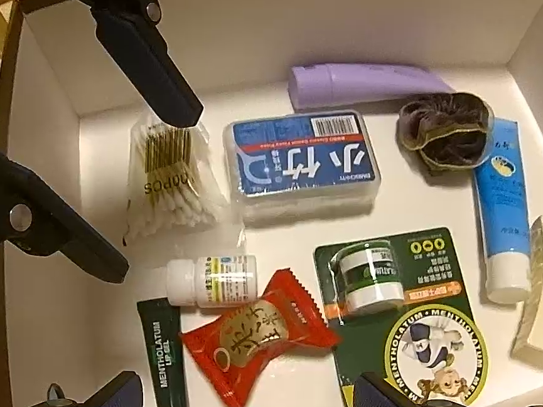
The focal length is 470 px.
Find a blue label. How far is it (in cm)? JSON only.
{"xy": [295, 152], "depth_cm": 25.7}
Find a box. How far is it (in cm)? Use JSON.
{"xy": [511, 30], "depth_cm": 27.2}
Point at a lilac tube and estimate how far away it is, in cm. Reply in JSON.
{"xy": [326, 84], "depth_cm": 27.8}
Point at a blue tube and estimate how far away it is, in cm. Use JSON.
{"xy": [501, 192], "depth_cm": 25.7}
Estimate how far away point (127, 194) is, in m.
0.285
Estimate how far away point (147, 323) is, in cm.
25.8
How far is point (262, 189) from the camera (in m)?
0.251
